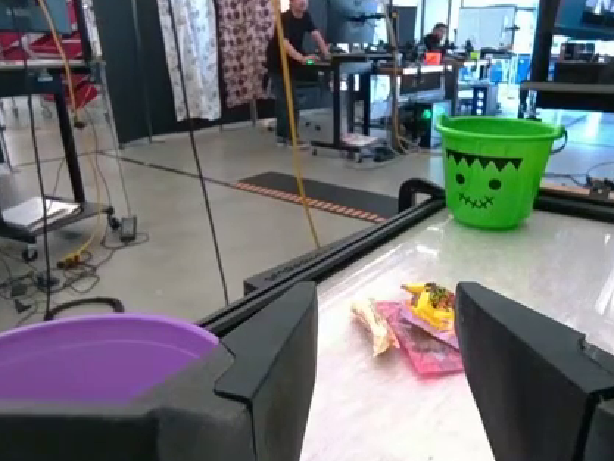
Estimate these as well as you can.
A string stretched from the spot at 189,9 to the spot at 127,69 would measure 1.07 metres.
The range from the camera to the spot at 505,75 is 4.82 metres.
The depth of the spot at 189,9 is 5.47 metres.
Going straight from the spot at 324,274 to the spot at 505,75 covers 5.06 metres.
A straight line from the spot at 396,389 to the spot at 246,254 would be 2.54 metres long.
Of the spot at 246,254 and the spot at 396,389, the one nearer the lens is the spot at 396,389.
